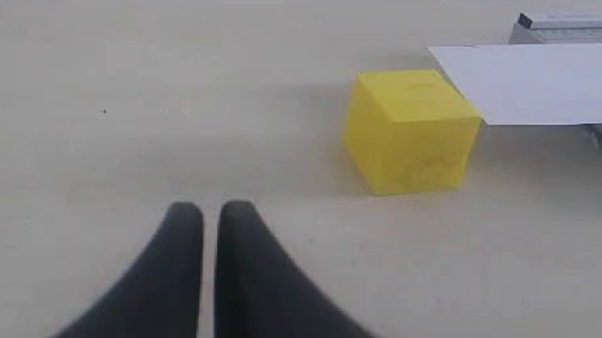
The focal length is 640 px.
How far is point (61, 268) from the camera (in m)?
0.34
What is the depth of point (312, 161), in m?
0.43
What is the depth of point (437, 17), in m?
0.66
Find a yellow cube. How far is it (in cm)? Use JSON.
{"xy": [412, 131], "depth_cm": 38.9}
